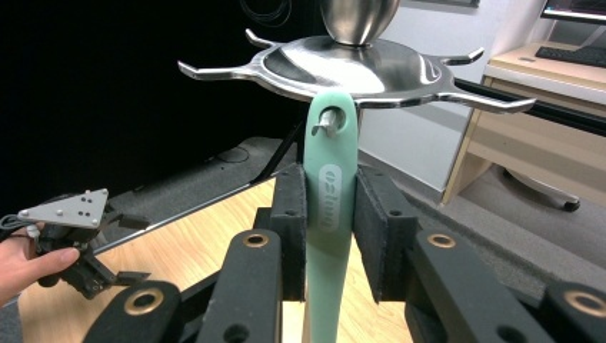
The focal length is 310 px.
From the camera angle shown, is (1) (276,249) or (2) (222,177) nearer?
(1) (276,249)

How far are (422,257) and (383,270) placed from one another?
0.60 inches

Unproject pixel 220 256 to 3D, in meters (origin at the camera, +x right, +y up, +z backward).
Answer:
(-0.140, -0.147, -0.534)

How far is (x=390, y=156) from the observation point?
5.659 ft

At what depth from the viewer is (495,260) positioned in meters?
1.319

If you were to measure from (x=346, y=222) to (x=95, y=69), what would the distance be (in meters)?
1.322

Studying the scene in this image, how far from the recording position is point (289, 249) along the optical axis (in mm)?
77

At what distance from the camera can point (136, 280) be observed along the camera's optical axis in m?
0.403

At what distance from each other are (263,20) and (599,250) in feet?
6.111

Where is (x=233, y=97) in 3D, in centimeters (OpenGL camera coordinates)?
(-35.5, 37.8, -160.6)

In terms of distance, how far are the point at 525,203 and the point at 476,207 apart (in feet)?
0.953

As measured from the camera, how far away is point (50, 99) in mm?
1067

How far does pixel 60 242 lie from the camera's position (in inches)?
14.30

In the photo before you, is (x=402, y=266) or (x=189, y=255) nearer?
(x=402, y=266)

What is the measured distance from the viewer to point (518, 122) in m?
1.237

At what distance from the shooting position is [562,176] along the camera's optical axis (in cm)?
118.9

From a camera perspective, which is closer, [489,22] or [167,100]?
[489,22]
